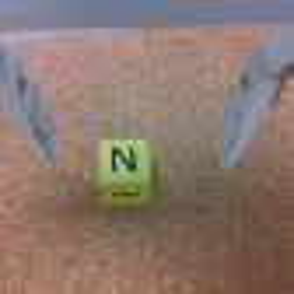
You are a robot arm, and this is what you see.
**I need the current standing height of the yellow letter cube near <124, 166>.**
around 37 mm

